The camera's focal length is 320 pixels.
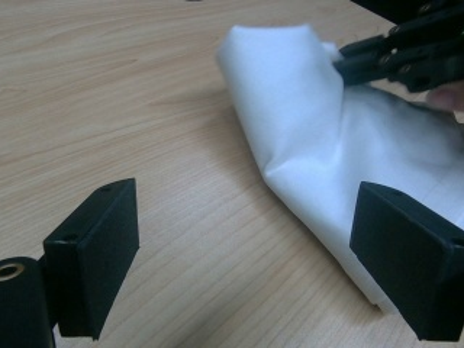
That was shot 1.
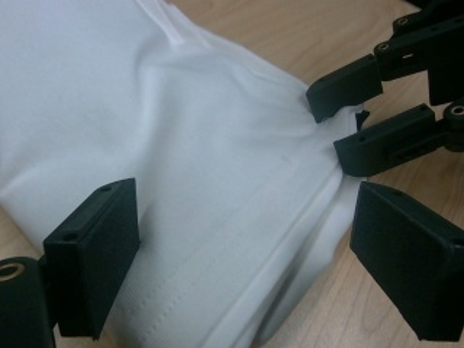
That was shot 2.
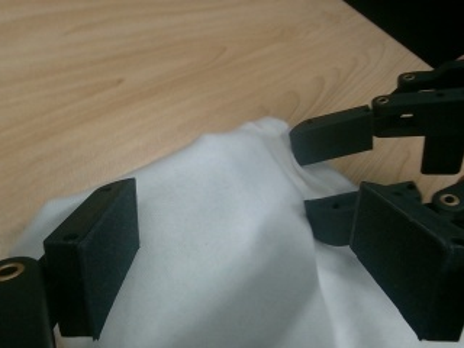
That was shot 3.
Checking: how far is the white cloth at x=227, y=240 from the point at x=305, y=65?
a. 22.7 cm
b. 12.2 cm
a
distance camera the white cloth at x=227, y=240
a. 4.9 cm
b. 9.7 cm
b
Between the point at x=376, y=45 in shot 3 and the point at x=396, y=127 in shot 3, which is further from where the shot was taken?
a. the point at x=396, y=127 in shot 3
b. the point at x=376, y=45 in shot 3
b
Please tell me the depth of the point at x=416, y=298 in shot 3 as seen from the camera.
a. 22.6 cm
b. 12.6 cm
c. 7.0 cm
c
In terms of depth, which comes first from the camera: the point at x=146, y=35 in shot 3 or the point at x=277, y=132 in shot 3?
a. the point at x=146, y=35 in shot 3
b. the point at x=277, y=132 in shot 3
b
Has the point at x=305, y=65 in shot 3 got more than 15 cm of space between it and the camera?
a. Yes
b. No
a
